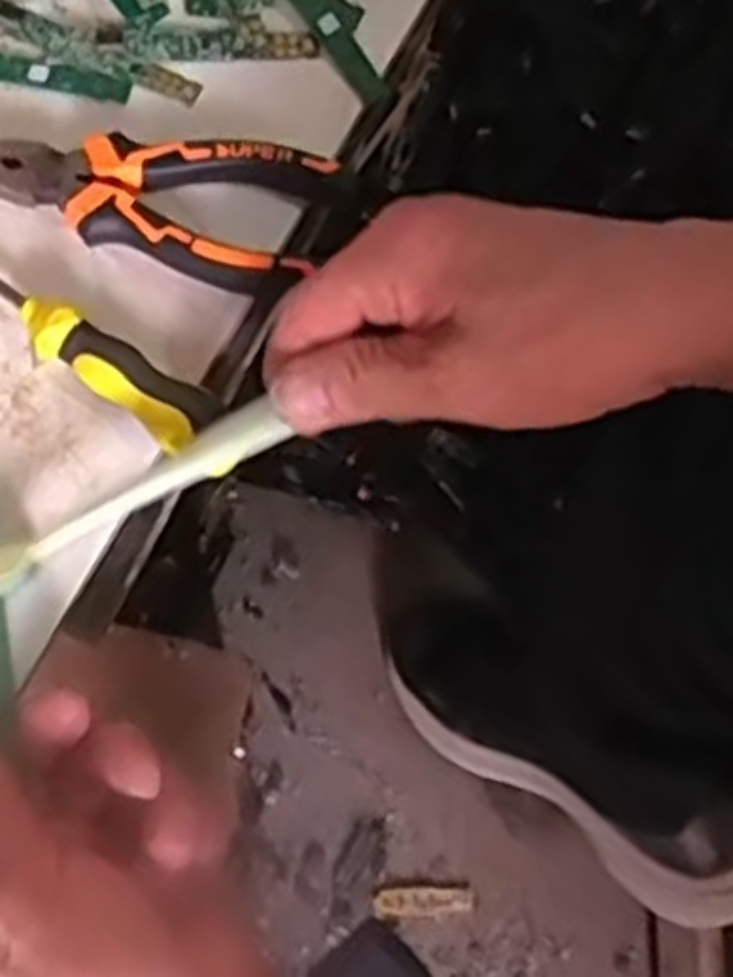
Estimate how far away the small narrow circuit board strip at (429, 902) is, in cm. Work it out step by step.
Endpoints: (372, 907), (474, 901)
Physical size ≈ 6.5 cm
Size in pixels = √((474 - 372)² + (907 - 901)²) = 102 px
Focal length ≈ 1240 px
Distance from the camera = focal length × physical size / size in pixels = 1240 × 6.5 / 102 = 79.0 cm
